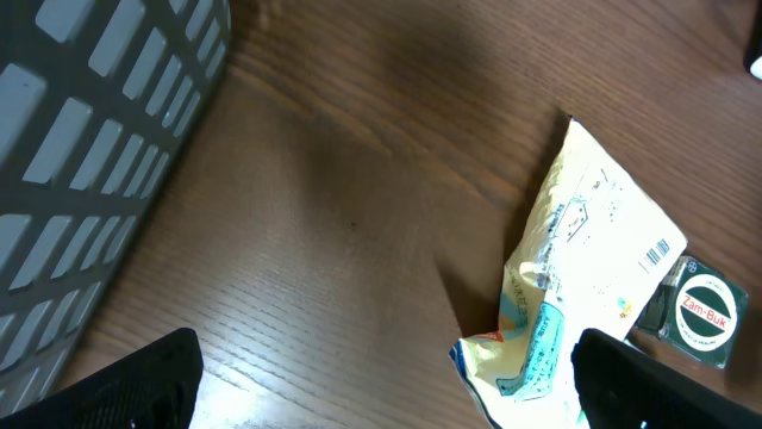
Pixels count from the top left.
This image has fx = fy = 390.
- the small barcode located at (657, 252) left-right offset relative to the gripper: 0.19 m right
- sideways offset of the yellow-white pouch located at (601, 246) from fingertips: 0.14 m right
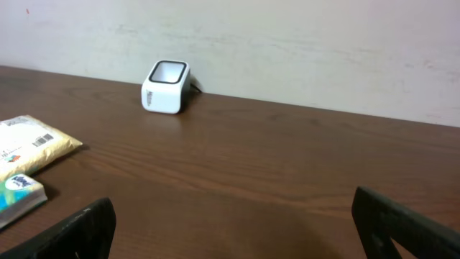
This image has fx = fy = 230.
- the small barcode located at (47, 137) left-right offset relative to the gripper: 0.27 m left
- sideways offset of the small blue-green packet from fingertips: 0.24 m left
